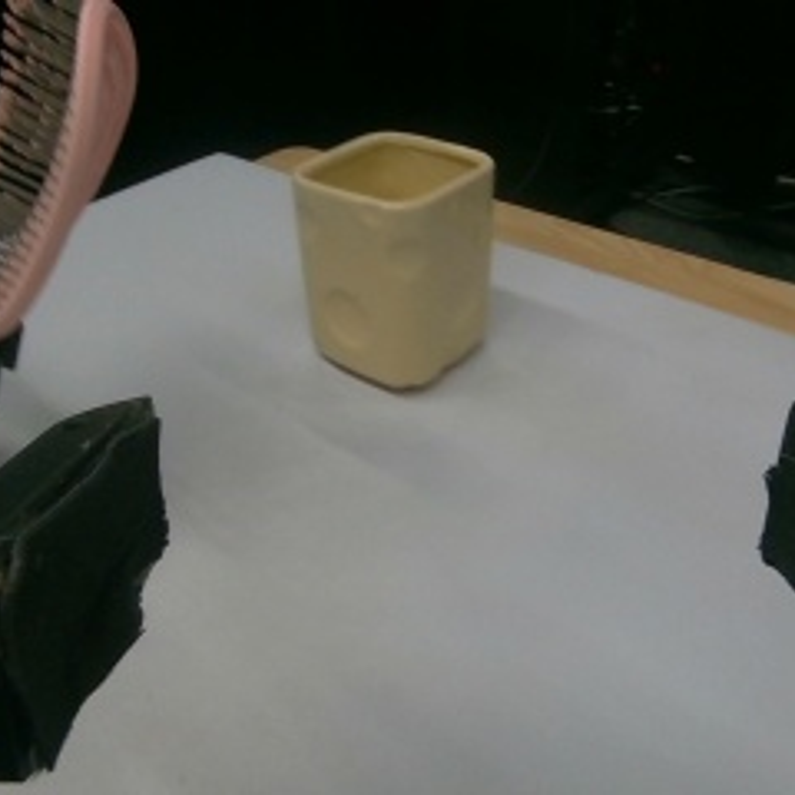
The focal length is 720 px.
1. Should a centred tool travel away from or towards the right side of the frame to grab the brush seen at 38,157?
away from
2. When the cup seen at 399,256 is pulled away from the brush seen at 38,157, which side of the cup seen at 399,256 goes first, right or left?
right
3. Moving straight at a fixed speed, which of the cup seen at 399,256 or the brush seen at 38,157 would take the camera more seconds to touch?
the cup
